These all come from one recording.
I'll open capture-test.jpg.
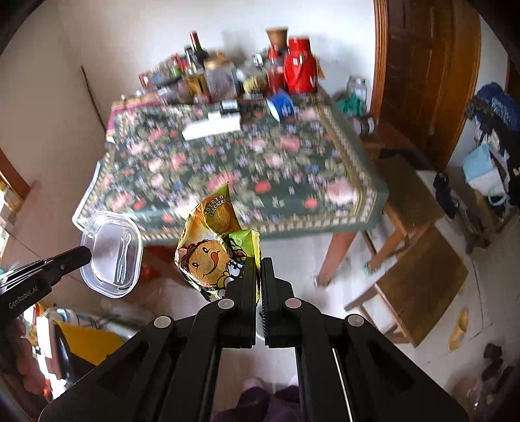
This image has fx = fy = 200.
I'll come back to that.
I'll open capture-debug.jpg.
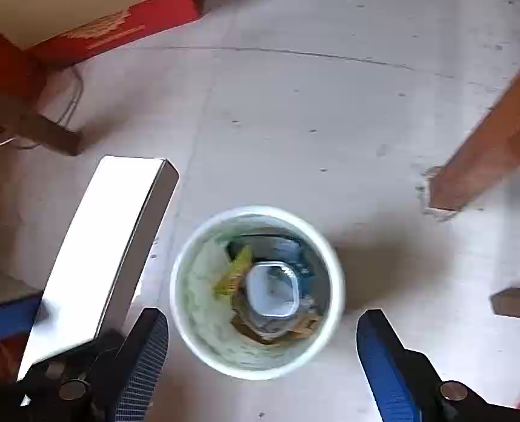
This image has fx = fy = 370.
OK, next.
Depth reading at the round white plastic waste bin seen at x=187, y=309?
40.1 cm
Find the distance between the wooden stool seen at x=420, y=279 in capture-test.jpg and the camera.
41.3 cm
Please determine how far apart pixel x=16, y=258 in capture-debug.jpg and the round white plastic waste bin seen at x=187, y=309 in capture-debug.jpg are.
49.3 cm
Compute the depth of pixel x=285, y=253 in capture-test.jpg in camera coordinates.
102.9 cm
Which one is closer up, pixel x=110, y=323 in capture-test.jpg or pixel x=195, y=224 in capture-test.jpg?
Pixel x=195, y=224 in capture-test.jpg
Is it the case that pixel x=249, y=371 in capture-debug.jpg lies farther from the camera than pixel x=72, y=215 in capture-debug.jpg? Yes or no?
No
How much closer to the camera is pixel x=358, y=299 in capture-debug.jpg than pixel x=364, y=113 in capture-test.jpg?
20.8 cm
